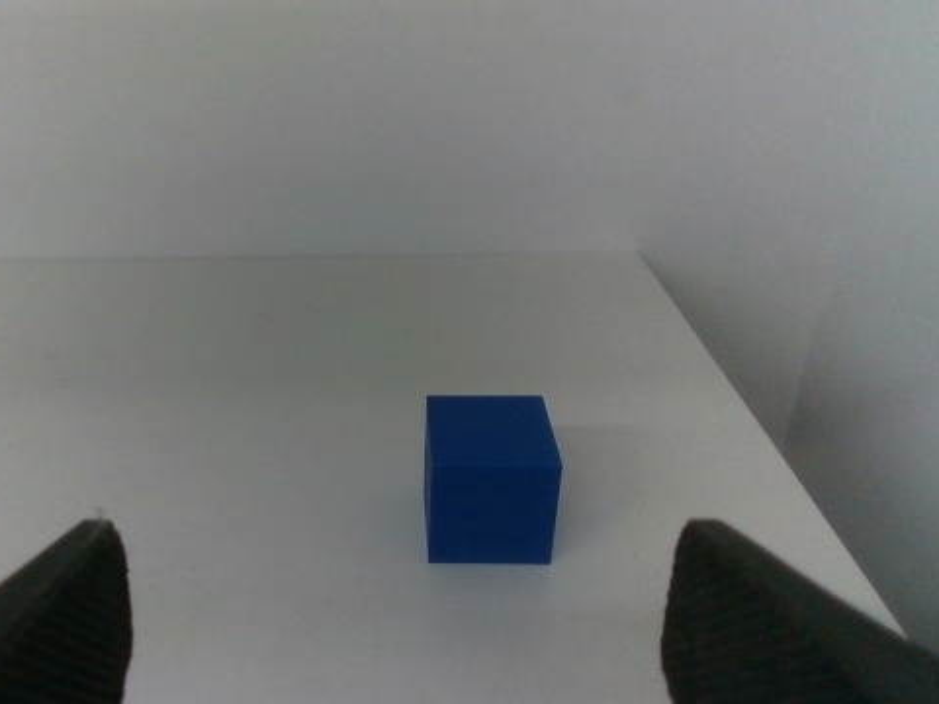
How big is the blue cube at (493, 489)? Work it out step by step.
True size ≈ 6.7 cm
Edge pixels: (493, 396), (493, 562)
Apparent size = 562 − 396 = 166 px
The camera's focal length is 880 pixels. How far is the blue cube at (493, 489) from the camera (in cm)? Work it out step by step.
Distance from the camera = focal length × true size ÷ apparent size = 880 × 6.7 ÷ 166 = 35.5 cm
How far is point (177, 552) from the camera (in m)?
0.377
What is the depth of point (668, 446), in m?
0.436
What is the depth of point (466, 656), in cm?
32.9
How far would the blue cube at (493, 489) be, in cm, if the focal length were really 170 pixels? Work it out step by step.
Distance from the camera = focal length × true size ÷ apparent size = 170 × 6.7 ÷ 166 = 6.9 cm
